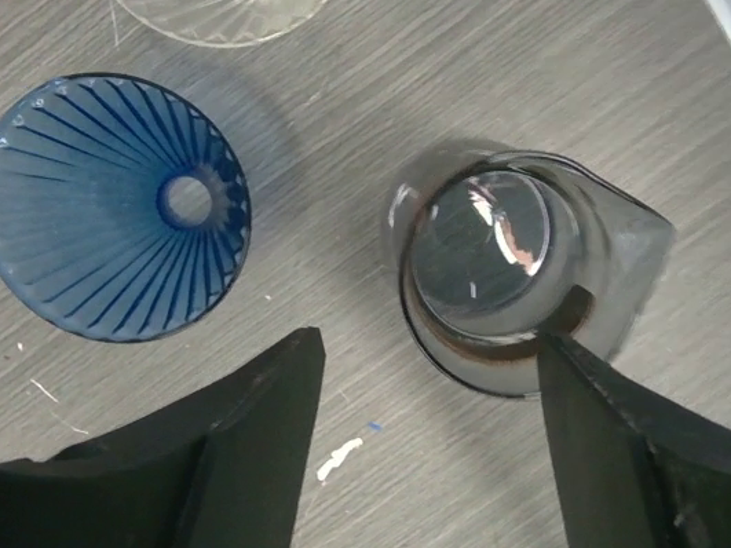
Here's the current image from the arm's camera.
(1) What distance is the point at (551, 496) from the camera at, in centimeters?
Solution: Maybe 31.5 centimeters.
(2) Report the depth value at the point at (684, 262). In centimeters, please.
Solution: Maybe 28.9 centimeters.
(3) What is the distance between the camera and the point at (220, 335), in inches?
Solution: It's roughly 12.2 inches from the lens.
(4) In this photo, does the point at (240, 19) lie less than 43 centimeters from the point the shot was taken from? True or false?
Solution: True.
